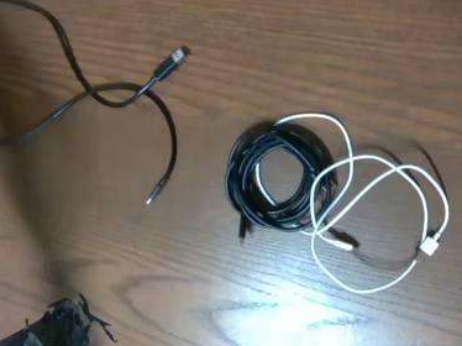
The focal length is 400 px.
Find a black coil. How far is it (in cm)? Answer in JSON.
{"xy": [285, 137], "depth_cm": 39.2}
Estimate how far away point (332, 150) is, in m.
0.394
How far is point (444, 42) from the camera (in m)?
0.359
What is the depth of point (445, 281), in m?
0.379
